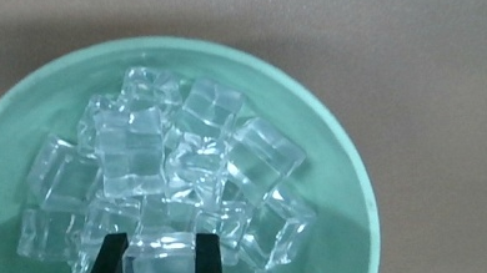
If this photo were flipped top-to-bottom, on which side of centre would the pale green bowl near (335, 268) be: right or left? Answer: Right
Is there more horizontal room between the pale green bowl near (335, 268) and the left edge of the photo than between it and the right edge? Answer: Yes
